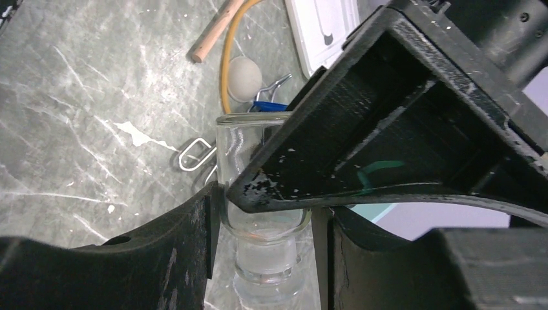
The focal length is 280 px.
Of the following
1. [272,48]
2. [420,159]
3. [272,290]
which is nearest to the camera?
[420,159]

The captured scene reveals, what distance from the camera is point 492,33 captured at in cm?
10.9

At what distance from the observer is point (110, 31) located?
0.895 feet

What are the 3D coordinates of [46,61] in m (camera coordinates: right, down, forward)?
(-0.201, -0.080, 0.240)

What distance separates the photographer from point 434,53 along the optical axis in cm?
7.8

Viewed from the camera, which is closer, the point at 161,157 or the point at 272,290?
the point at 272,290

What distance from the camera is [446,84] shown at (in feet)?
0.262

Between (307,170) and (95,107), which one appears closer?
(307,170)

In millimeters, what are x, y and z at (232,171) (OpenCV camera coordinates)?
(-19, 7, 117)

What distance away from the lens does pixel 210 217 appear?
11.4cm

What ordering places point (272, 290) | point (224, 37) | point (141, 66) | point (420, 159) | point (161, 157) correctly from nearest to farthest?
point (420, 159) < point (272, 290) < point (141, 66) < point (161, 157) < point (224, 37)

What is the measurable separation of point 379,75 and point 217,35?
1.014 ft

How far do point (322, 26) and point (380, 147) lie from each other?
1.631ft

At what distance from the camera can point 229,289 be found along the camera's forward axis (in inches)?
17.27

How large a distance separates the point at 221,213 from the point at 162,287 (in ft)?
0.235

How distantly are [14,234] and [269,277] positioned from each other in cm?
24.6

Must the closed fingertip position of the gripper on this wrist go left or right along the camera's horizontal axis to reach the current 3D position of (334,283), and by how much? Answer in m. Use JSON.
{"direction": "right", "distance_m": 0.021}

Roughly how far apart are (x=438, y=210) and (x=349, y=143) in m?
0.645

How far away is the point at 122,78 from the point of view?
0.941ft

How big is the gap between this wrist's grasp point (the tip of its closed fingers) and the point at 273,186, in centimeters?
4.5

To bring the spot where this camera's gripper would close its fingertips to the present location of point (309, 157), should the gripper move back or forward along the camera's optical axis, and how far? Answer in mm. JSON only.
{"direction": "back", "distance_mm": 49}

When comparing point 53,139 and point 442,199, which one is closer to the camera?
point 442,199

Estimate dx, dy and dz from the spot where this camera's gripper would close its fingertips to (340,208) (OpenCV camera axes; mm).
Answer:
(28, 1, -47)

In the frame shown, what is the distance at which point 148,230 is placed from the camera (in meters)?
0.081

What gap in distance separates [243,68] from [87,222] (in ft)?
0.845

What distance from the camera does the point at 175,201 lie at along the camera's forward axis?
1.146 feet

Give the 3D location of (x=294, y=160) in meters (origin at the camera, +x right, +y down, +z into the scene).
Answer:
(0.005, 0.002, 0.100)
